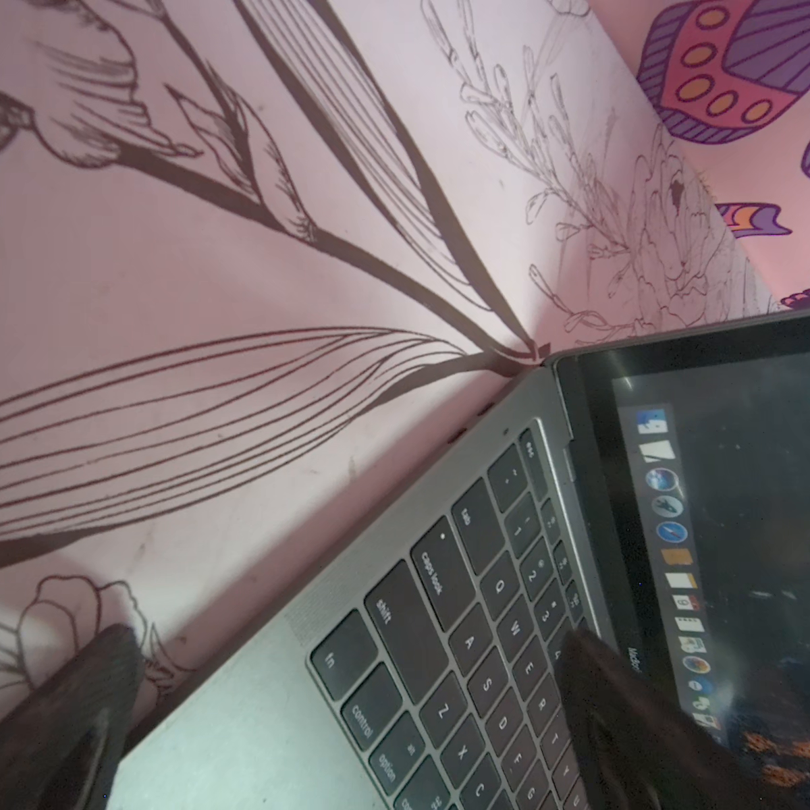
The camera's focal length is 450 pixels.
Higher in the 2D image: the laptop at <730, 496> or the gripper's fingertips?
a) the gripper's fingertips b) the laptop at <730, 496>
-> b
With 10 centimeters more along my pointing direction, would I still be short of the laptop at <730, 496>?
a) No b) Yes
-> a
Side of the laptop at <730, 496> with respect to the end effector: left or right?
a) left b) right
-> b
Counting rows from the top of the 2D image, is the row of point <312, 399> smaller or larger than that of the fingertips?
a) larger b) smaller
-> b
